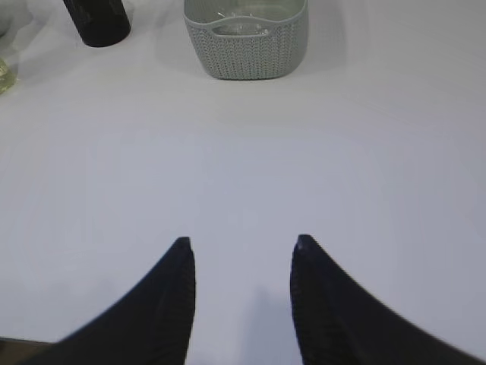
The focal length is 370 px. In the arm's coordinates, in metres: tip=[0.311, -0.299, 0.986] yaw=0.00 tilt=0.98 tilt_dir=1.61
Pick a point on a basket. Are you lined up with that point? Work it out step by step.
Basket: at (247, 45)
Where the gripper would land if lowered straight down: (252, 340)
Gap right in the picture ≈ 0.004 m
Gap up in the picture ≈ 0.322 m
Picture right, in the arm's axes = (cos(yaw), sin(yaw)) = (cos(0.00), sin(0.00)) = (1.000, 0.000)
Picture up, in the arm's axes = (-sin(yaw), cos(yaw)) = (0.000, 1.000)
Move = gap right * picture right + gap up * picture up = 0.004 * (1.000, 0.000) + 0.322 * (0.000, 1.000) = (0.004, 0.322) m
Goal = tip + move = (0.311, -0.299) + (0.004, 0.322) = (0.315, 0.023) m
Distance to move = sqrt(0.004^2 + 0.322^2) = 0.322 m
Lined up (within 0.02 m)? 0.322 >= 0.02, so no
